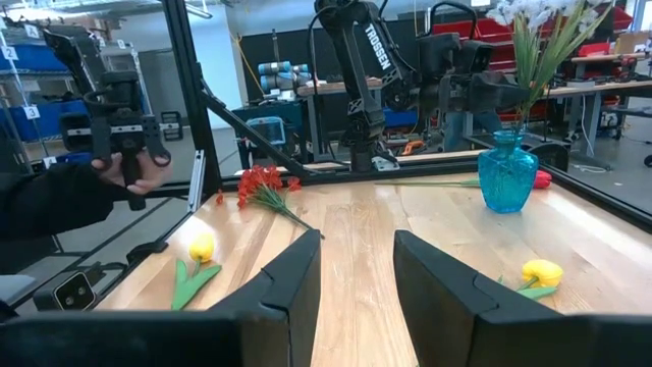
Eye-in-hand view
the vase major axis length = 13.0 cm.
